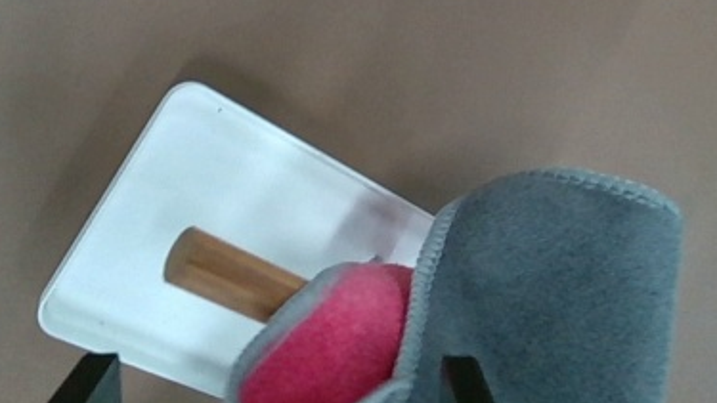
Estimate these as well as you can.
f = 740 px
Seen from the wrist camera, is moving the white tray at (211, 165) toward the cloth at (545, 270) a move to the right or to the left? right
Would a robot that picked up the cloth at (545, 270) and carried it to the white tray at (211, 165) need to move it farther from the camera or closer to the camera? farther
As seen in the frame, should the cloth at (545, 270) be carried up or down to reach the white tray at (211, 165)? up
